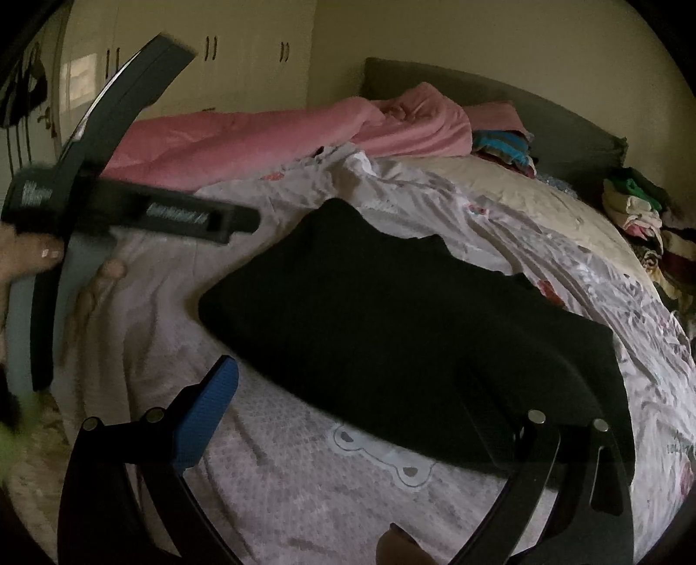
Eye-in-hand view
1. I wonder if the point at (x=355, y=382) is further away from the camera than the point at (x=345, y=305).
No.
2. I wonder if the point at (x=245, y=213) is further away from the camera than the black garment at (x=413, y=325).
No.
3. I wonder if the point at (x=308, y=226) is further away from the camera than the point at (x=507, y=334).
Yes.
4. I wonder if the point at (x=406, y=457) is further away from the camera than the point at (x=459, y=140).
No.
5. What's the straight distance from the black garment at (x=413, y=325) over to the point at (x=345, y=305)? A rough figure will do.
59mm.
